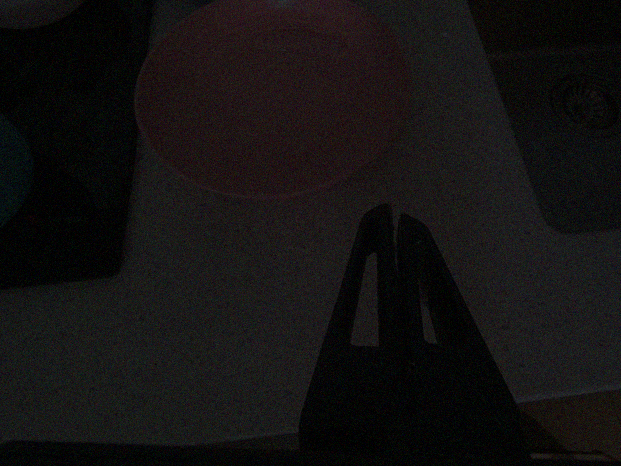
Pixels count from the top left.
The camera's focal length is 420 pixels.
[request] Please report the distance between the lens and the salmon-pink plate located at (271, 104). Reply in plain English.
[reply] I'd estimate 34.8 centimetres.
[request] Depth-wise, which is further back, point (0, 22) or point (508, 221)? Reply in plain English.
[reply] Point (0, 22), by depth.
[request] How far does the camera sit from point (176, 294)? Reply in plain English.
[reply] It's 27.9 centimetres away.
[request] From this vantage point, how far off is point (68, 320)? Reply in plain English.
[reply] 27.9 centimetres or so.
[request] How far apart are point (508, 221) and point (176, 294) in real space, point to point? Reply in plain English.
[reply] Just about 22.9 centimetres.
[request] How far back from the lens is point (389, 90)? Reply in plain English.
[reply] Maybe 32.5 centimetres.
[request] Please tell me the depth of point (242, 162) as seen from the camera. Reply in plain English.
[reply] About 31.7 centimetres from the camera.
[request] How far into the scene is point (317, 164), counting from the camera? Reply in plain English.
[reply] Estimated at 30.8 centimetres.
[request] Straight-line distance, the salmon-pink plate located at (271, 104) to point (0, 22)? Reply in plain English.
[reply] The distance is about 25.8 centimetres.
